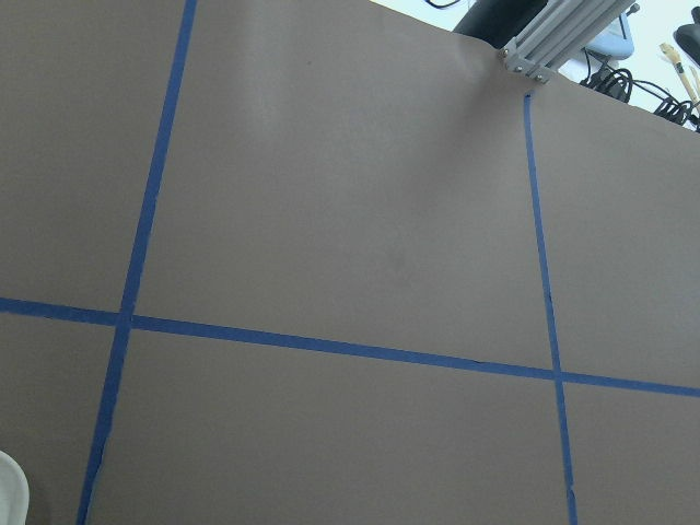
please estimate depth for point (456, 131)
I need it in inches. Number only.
22.2
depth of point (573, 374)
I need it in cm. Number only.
51.6
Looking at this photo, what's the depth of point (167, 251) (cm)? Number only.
39.4
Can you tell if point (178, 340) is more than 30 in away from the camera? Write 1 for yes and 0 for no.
0
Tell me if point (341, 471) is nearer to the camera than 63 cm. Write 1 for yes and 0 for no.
1
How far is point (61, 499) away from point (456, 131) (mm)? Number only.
487
